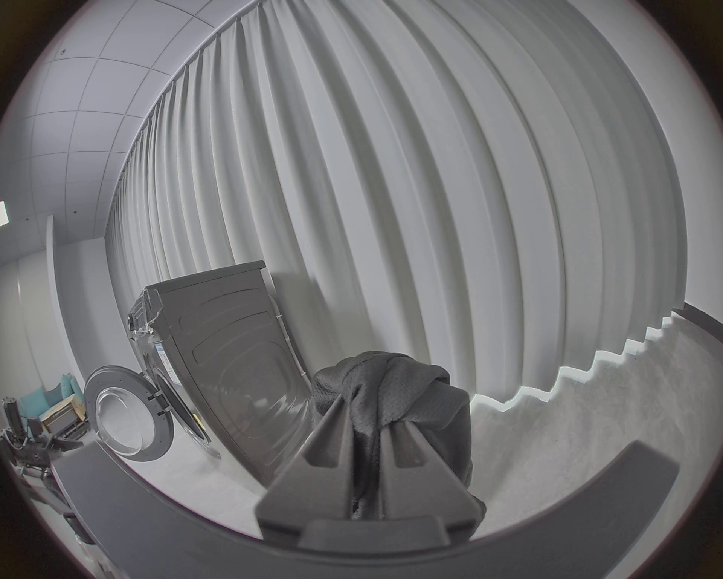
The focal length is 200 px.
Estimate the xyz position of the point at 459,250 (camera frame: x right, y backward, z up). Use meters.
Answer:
(0.341, -0.635, 0.135)

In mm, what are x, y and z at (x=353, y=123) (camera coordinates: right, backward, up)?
(-32, -583, 606)

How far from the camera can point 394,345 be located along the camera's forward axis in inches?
29.84

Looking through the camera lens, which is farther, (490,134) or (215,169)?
(215,169)

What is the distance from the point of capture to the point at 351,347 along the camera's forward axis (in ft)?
2.58

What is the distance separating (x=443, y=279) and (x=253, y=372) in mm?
671

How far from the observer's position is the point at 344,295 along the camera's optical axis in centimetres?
76.6

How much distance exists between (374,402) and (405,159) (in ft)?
2.23

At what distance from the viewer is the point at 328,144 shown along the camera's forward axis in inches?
25.20

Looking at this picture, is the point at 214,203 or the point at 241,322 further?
the point at 214,203

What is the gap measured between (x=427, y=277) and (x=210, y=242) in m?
1.08

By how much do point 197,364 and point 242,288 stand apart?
0.27 meters

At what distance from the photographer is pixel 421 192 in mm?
571

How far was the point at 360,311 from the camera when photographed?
31.42 inches

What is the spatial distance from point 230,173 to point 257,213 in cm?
32.9

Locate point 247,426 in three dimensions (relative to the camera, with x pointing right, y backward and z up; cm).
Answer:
(-32.9, -43.9, -39.4)

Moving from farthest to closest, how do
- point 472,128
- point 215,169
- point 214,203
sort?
point 214,203 → point 215,169 → point 472,128

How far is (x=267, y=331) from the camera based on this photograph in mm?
620

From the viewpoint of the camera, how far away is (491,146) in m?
0.50

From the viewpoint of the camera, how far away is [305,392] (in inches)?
27.82

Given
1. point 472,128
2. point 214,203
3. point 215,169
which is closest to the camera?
point 472,128

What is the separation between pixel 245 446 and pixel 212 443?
0.13 m

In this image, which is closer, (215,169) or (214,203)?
(215,169)
